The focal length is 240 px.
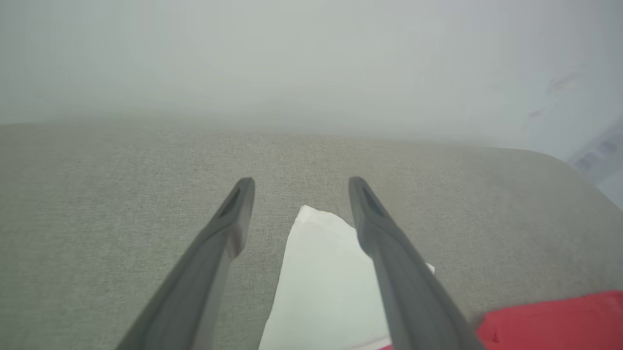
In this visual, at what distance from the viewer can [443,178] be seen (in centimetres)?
34.8

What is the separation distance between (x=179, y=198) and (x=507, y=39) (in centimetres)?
62.3

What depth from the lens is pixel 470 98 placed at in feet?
1.781

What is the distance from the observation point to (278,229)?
0.231 m

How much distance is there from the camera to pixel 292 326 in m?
0.178

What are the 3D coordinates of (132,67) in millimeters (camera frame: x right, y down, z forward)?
(-292, -163, 385)

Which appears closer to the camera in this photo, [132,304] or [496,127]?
[132,304]

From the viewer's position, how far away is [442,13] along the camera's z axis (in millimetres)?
398

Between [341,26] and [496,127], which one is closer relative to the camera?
[341,26]

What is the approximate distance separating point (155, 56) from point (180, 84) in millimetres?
56

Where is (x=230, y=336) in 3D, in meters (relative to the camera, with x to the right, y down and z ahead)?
(-0.056, 0.121, 0.165)

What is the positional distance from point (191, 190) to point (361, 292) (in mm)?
190

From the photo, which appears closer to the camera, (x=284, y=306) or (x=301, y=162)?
(x=284, y=306)

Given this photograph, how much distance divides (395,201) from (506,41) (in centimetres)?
43.4

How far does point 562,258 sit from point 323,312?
1.066ft

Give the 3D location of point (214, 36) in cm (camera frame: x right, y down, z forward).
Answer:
(-15.0, -20.4, 37.3)

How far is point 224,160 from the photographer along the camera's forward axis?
28.6cm

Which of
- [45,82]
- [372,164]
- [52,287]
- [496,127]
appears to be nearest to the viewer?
[52,287]

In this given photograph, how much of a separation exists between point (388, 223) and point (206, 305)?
58mm

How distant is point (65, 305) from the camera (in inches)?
6.12

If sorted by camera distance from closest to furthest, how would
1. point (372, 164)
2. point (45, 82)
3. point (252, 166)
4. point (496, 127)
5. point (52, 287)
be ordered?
point (52, 287) < point (252, 166) < point (372, 164) < point (45, 82) < point (496, 127)

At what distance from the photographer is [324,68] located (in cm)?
43.9

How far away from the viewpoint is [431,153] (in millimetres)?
391
